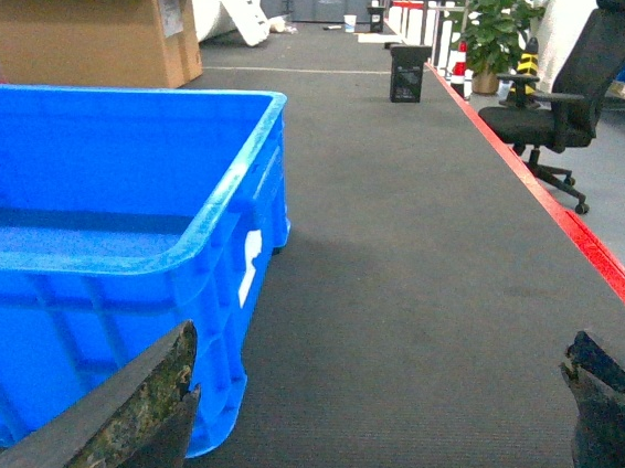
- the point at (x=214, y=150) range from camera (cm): 52.7
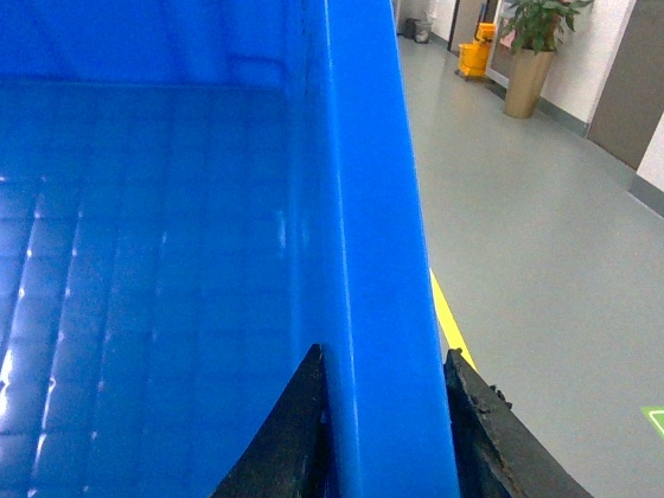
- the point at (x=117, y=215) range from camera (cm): 24.3
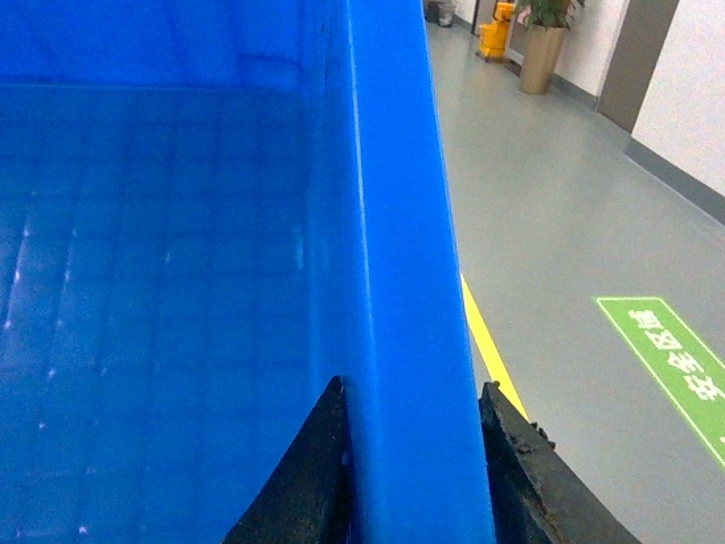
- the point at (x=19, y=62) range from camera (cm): 25.8
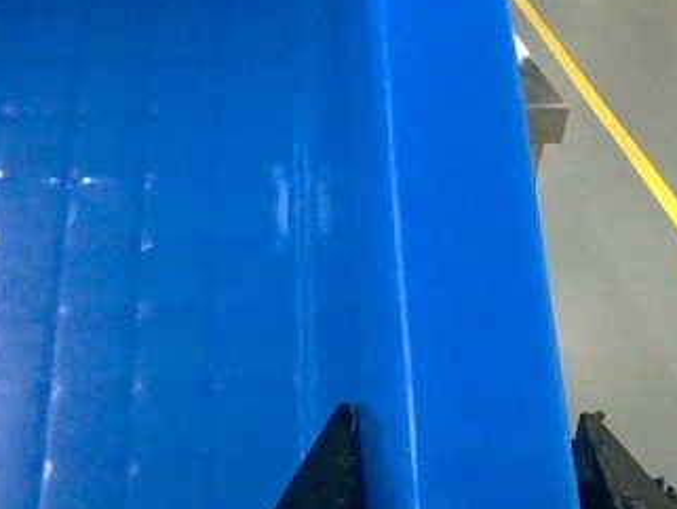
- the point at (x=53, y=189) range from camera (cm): 24.4
